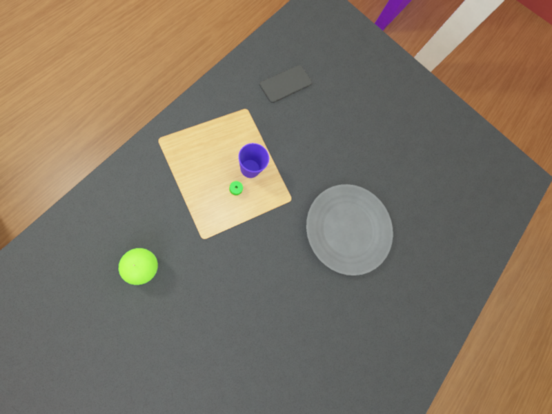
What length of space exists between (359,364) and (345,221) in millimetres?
366

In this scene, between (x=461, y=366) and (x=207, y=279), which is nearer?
(x=207, y=279)

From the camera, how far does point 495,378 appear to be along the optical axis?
66.82 inches

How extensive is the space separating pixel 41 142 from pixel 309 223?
4.683 ft

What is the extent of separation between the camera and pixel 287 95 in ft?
3.104

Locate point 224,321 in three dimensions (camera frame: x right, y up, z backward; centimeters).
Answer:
(-12.4, -27.6, -78.0)

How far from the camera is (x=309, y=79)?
97.2cm

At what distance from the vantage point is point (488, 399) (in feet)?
5.461

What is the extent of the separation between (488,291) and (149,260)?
36.54 inches

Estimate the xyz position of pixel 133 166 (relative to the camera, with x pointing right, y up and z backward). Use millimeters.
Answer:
(-363, 103, -822)

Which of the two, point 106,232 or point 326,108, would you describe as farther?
point 326,108

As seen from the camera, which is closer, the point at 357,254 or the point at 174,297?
the point at 174,297

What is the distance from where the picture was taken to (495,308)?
5.872ft

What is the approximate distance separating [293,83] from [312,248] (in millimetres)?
491

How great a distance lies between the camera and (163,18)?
71.22 inches

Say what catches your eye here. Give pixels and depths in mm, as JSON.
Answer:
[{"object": "cup", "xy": [252, 159], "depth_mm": 877}, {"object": "gear", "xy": [237, 185], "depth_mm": 840}, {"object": "plate", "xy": [349, 230], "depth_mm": 890}]

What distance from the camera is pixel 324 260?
84.3 cm

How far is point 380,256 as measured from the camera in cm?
87.6
